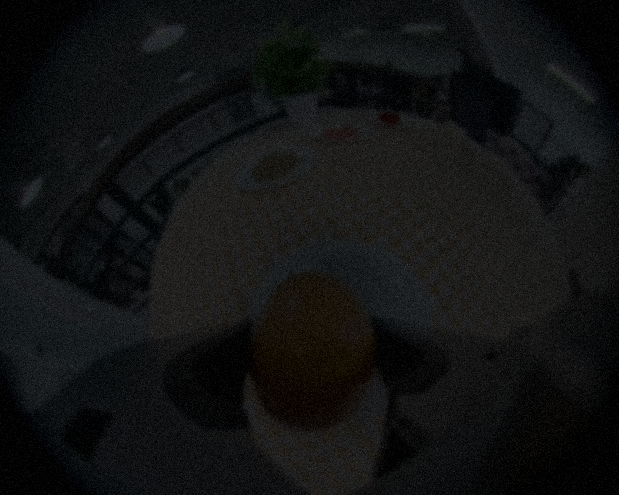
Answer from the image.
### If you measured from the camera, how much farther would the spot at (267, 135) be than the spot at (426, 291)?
27.5 centimeters

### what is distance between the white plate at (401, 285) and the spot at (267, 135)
52.4 centimeters

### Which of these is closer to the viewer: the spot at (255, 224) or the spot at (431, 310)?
The spot at (431, 310)

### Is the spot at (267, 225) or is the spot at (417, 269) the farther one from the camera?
The spot at (267, 225)

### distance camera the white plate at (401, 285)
11.3 centimeters

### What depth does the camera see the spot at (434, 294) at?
10.7 centimeters

